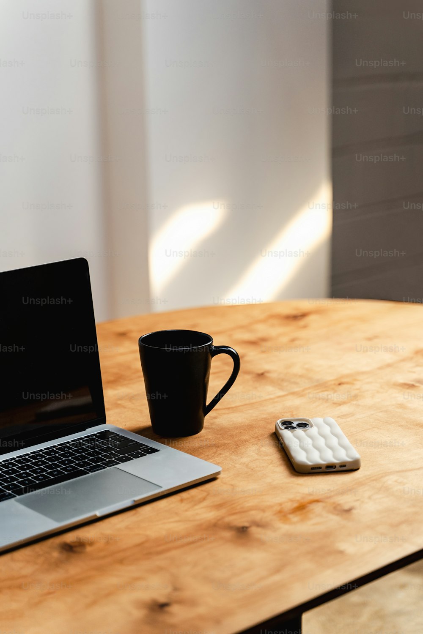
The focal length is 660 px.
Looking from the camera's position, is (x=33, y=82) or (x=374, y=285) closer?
(x=33, y=82)

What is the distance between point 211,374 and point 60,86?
178 cm

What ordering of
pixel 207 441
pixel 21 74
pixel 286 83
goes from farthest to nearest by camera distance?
pixel 286 83
pixel 21 74
pixel 207 441

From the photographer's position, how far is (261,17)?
2775mm

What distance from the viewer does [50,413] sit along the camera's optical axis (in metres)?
0.83

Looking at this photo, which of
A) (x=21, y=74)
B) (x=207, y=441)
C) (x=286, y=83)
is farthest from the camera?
(x=286, y=83)

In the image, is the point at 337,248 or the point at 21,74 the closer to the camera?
the point at 21,74

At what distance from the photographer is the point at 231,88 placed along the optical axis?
274 centimetres

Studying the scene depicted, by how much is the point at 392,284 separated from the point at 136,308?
1.14 m

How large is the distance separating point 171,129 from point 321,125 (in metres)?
0.81

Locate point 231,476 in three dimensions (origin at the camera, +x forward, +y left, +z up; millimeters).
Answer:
(745, -22, -180)

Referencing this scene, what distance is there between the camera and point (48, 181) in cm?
251

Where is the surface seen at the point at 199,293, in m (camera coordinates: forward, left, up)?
(2.83, 0.05, 0.10)

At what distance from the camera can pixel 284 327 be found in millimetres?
1383

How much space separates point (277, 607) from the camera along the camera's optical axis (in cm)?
52

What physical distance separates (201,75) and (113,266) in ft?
2.77

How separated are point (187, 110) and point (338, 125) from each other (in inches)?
31.5

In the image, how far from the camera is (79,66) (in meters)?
2.53

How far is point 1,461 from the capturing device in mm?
763

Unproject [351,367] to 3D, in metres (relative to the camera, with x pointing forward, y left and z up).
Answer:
(1.13, -0.24, -0.09)

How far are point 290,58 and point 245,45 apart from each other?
249mm

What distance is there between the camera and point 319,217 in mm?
3139
